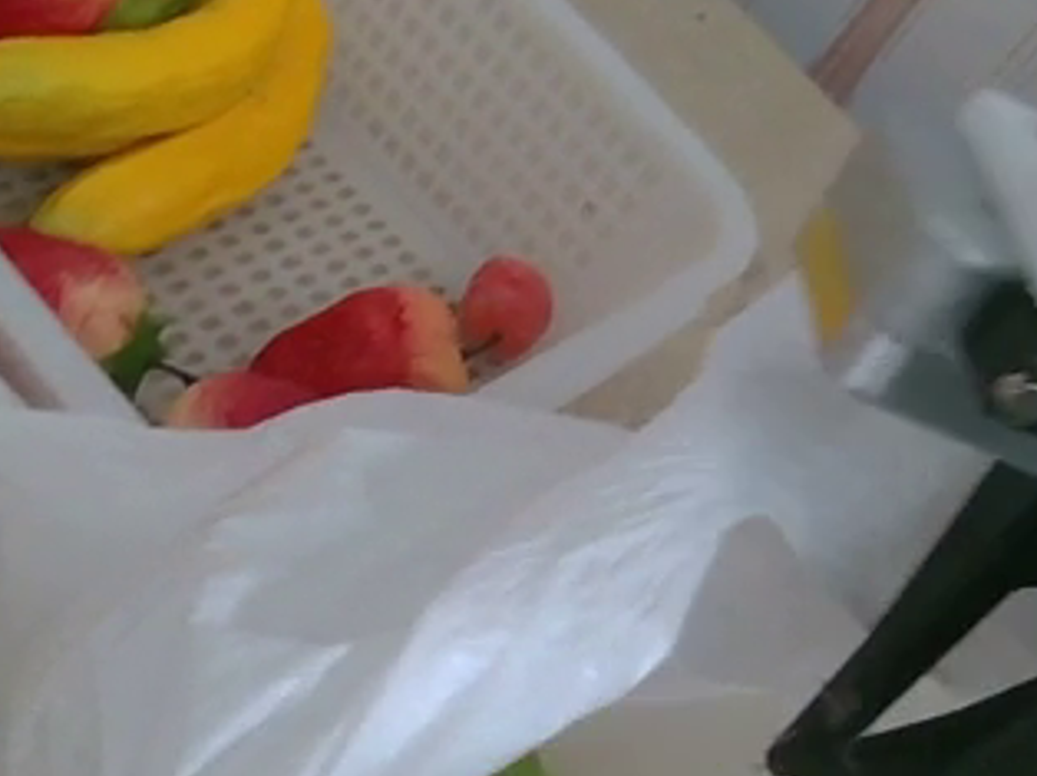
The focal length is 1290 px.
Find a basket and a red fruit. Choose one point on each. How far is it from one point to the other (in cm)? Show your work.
Basket: at (487, 130), depth ≈ 50.6 cm
Red fruit: at (391, 335), depth ≈ 43.8 cm
Difference across the image ≈ 9.8 cm
Depth difference = 50.6 − 43.8 = 6.8 cm
Distance = √(difference across the image² + depth difference²) = √(9.8² + 6.8²) = 11.9 cm
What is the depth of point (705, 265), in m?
0.44
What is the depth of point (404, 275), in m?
0.52
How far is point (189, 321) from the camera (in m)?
0.47
